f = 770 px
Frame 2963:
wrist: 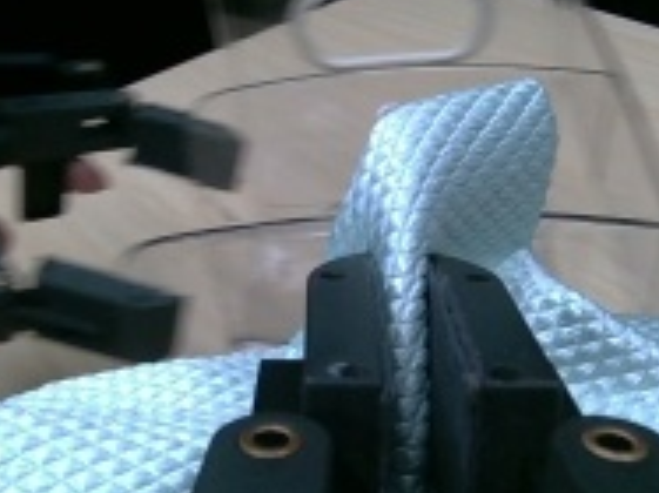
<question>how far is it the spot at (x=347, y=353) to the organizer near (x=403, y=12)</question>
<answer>approximately 57.2 cm</answer>
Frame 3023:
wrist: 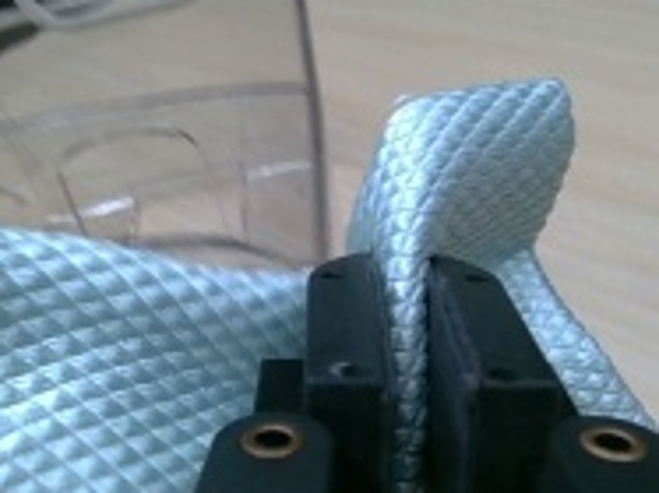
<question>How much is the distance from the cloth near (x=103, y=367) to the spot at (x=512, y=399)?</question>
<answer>approximately 5.5 cm</answer>
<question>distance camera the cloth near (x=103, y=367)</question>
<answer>approximately 10.0 cm</answer>
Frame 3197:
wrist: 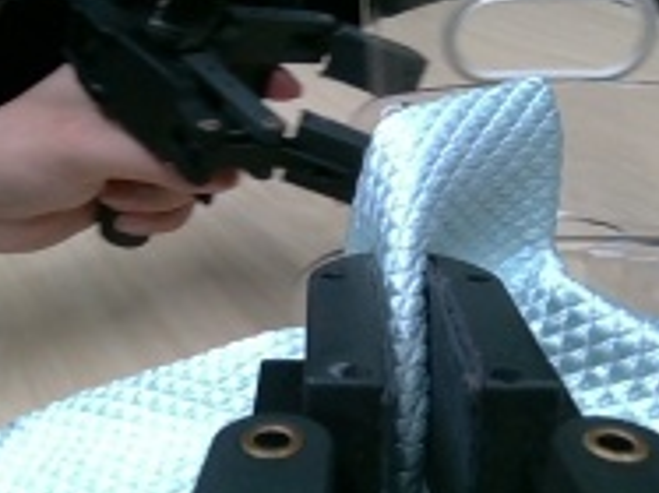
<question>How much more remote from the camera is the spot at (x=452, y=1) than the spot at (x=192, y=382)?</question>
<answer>approximately 19.6 cm</answer>
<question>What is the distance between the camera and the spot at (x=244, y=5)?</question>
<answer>approximately 31.4 cm</answer>
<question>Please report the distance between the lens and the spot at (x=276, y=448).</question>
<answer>approximately 6.7 cm</answer>
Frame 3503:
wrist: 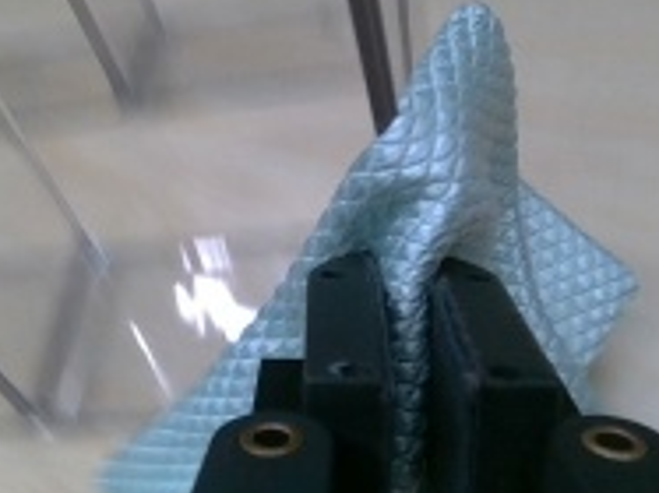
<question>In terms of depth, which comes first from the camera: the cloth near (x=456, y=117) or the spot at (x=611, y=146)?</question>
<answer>the cloth near (x=456, y=117)</answer>
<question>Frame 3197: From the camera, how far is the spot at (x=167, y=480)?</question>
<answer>approximately 9.3 cm</answer>
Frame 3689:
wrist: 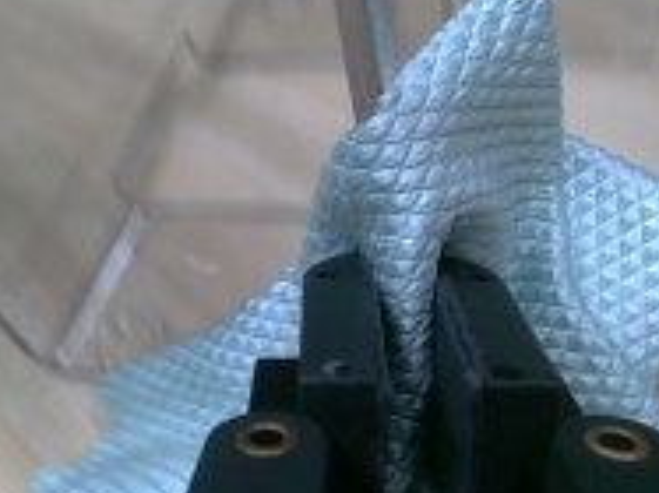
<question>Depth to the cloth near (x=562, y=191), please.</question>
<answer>approximately 11.7 cm</answer>
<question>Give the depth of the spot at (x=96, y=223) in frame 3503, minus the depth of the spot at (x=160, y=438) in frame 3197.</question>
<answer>9.5 cm</answer>
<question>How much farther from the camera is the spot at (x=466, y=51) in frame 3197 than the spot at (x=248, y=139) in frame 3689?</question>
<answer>12.4 cm</answer>
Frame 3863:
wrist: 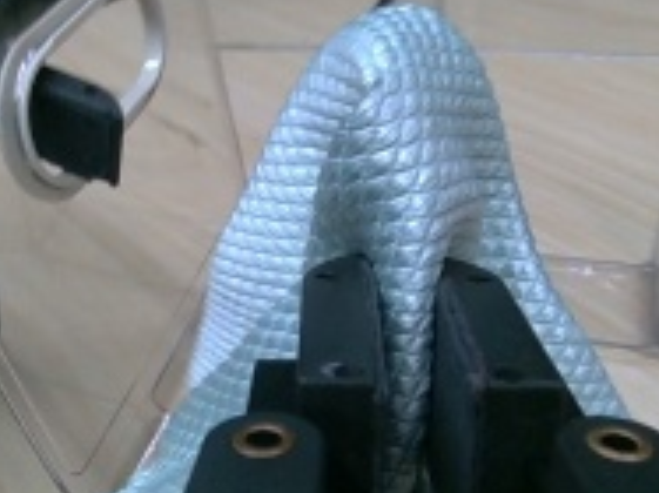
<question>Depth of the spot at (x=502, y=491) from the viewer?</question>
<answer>approximately 7.1 cm</answer>
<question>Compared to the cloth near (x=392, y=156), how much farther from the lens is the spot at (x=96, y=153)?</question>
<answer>approximately 8.9 cm</answer>
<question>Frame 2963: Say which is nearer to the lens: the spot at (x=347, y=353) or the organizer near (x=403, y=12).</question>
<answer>the spot at (x=347, y=353)</answer>
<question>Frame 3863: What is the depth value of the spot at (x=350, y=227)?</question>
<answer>approximately 10.1 cm</answer>
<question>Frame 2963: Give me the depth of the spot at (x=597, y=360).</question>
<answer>approximately 10.5 cm</answer>
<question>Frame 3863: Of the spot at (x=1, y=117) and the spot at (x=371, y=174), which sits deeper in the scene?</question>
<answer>the spot at (x=1, y=117)</answer>
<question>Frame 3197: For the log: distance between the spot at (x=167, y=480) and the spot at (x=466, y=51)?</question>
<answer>approximately 26.8 cm</answer>
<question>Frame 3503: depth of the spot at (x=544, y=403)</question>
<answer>approximately 7.0 cm</answer>
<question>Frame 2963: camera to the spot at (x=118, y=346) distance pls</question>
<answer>approximately 20.3 cm</answer>
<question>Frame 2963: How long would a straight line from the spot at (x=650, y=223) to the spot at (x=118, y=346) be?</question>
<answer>approximately 27.8 cm</answer>
